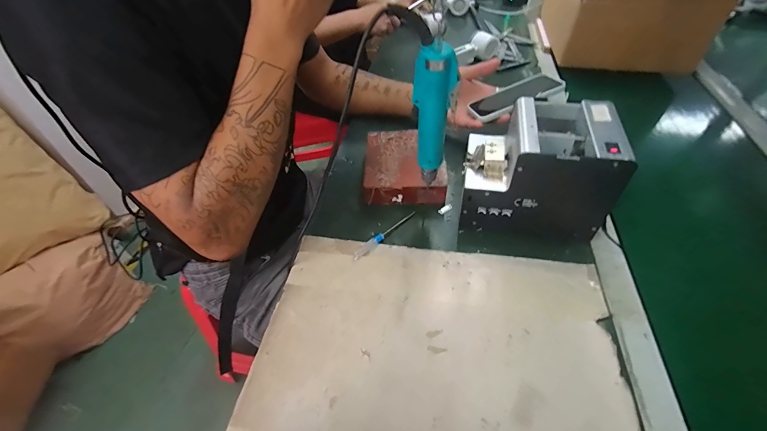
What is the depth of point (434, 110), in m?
0.401
